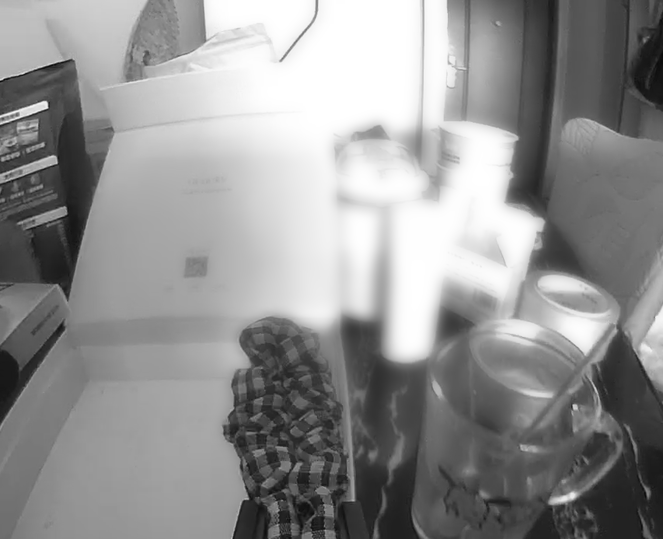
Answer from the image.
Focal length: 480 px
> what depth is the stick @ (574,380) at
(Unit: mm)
215 mm
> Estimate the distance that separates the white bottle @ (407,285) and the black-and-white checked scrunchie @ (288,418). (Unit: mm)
268 mm
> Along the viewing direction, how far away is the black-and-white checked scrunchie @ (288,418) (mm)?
121 mm
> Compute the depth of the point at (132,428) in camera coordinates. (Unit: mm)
317 mm
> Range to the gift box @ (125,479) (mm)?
272 mm
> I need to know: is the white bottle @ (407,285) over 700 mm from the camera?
no
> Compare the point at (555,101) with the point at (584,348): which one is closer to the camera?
the point at (584,348)
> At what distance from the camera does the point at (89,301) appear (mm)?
357 mm
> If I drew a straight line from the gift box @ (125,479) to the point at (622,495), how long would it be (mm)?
349 mm
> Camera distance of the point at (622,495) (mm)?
265 mm
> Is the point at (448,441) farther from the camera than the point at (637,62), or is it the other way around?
the point at (637,62)
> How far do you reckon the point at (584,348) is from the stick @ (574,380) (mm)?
215 mm
